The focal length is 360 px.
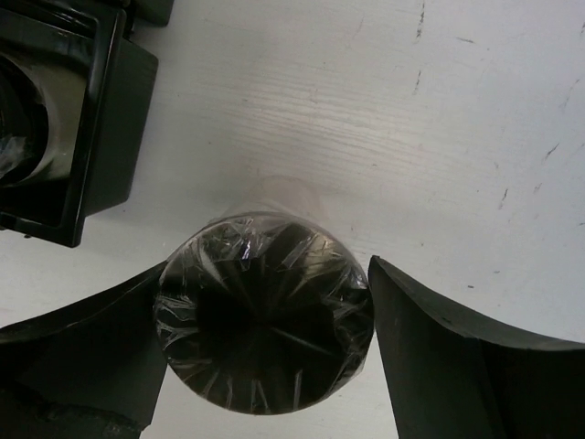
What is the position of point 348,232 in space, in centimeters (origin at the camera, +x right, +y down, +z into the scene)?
(4.1, 0.6, 26.2)

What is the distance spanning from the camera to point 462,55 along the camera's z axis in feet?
0.77

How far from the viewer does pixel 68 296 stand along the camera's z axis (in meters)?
0.27

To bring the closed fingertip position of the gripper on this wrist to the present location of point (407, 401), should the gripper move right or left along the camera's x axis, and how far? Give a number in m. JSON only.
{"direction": "right", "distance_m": 0.040}

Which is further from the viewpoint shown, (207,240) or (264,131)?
(264,131)

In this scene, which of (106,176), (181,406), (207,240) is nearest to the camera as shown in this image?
(207,240)

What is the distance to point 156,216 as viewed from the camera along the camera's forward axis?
0.26 metres

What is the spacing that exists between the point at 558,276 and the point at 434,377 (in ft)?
0.81

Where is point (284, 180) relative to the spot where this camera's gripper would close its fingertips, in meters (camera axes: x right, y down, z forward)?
(0.001, -0.048, 0.104)

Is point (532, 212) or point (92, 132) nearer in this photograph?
point (92, 132)

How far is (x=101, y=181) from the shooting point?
0.645ft

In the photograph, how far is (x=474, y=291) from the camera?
27.1 cm

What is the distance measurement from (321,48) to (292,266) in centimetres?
18.3

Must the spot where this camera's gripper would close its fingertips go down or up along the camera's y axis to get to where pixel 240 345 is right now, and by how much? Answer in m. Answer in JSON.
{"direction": "down", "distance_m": 0.020}

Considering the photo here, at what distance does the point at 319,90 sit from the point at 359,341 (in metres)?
0.18

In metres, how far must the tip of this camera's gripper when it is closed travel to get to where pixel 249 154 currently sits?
0.12

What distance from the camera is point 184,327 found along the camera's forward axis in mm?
110

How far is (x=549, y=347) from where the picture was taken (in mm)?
60

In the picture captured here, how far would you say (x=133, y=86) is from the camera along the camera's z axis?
0.670ft

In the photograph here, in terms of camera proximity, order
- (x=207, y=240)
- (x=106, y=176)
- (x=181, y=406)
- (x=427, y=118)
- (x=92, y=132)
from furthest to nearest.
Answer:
(x=181, y=406)
(x=427, y=118)
(x=106, y=176)
(x=92, y=132)
(x=207, y=240)

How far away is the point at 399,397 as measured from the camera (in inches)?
4.35

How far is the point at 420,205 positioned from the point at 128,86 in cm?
20.2

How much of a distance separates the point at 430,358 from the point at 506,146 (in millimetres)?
216

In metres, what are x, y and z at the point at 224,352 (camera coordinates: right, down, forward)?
(-0.021, 0.040, 0.111)

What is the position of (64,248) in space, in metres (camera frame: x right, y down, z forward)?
(-0.171, 0.017, 0.266)

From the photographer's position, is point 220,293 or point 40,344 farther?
point 220,293

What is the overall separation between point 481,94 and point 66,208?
26.2 cm
